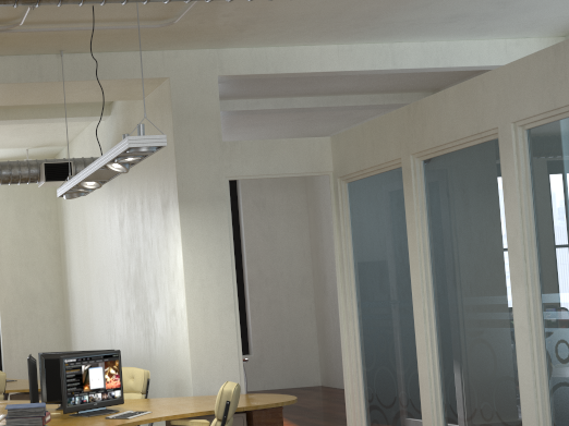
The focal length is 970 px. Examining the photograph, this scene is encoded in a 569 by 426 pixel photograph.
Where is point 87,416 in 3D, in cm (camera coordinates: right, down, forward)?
(-166, 178, 834)

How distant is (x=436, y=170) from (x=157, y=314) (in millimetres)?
3658

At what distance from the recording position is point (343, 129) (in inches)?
688

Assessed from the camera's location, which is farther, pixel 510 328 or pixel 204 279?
pixel 204 279

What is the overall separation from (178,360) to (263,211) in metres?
7.85

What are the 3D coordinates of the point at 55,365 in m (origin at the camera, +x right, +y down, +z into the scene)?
(-2.13, 1.46, 9.09)

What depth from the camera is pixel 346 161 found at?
36.3ft

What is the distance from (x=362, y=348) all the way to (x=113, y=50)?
4171mm

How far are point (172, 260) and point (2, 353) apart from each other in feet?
22.2

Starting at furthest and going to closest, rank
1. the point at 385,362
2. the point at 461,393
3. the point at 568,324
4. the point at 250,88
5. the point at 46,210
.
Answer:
the point at 46,210
the point at 250,88
the point at 385,362
the point at 461,393
the point at 568,324

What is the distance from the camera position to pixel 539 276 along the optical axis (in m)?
8.45

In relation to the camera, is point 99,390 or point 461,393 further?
point 461,393

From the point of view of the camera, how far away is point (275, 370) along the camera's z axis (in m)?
18.2

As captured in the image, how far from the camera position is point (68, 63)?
10.3 metres

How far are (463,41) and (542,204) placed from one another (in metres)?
4.16

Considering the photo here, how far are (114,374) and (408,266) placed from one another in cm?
312

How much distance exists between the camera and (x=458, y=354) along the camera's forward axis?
372 inches

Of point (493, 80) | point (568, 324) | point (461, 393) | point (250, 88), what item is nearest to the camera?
point (568, 324)

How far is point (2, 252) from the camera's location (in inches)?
649

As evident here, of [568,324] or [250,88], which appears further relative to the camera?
[250,88]

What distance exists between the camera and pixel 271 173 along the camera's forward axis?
1105 cm

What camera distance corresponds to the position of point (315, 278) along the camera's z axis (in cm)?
1863

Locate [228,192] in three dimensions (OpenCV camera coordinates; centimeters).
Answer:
(-60, -23, 1085)
